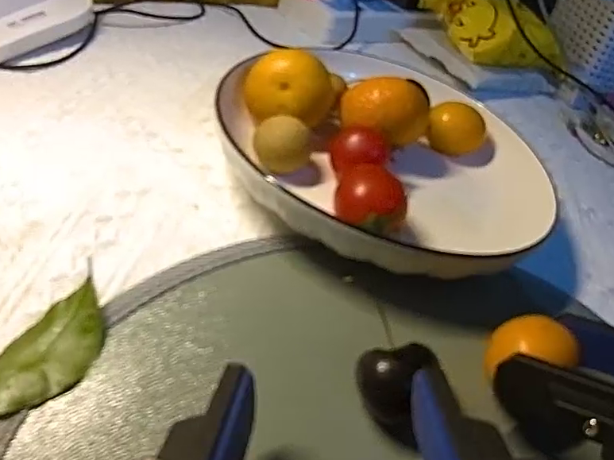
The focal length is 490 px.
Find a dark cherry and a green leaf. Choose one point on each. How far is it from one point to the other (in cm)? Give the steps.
Dark cherry: at (383, 372), depth ≈ 14.4 cm
Green leaf: at (56, 350), depth ≈ 13.5 cm
Gap across the image ≈ 10.3 cm
Depth gap = 14.4 - 13.5 = 0.9 cm
Distance = √(gap across the image² + depth gap²) = √(10.3² + 0.9²) = 10.3 cm
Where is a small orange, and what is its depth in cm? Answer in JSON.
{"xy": [538, 336], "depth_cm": 15.6}
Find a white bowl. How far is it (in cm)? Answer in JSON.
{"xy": [480, 210], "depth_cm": 24.5}
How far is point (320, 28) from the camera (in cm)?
35.5
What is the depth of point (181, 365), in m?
0.15
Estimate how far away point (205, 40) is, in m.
0.31
